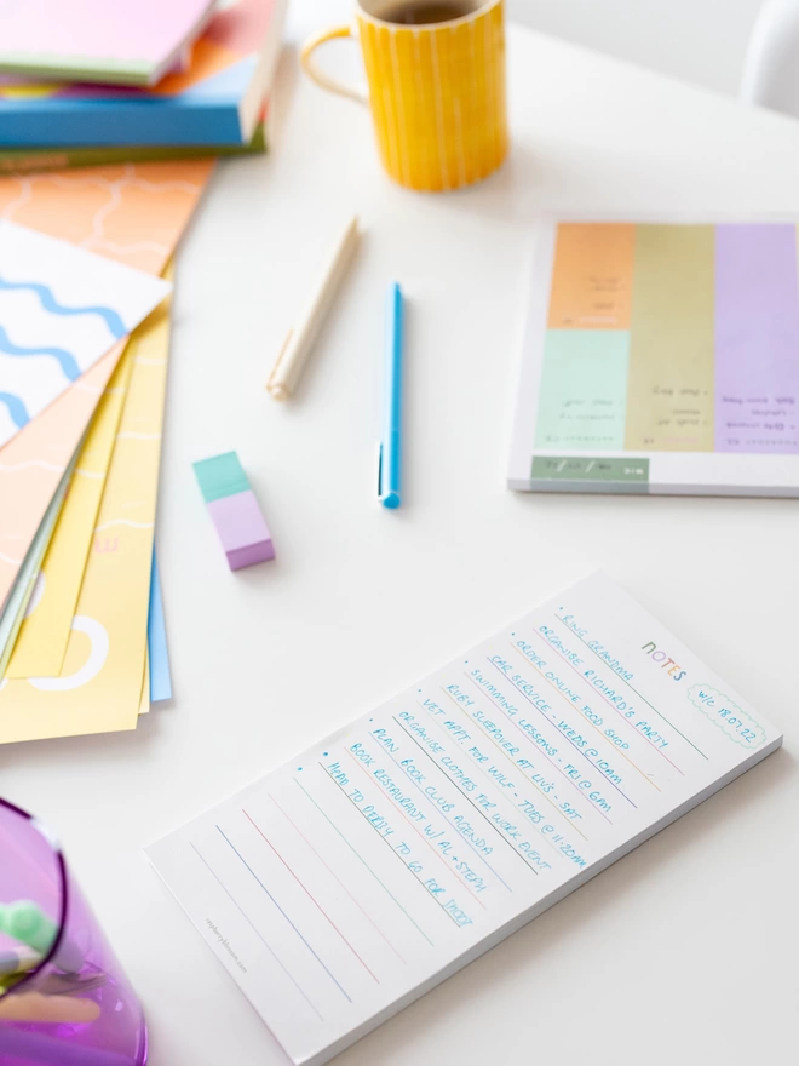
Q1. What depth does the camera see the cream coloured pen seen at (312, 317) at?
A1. ~84.1 centimeters

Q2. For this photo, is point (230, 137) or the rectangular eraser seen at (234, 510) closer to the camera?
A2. The rectangular eraser seen at (234, 510)

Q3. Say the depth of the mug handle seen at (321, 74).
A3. ~92.1 centimeters

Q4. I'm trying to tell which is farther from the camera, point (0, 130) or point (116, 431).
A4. Point (0, 130)

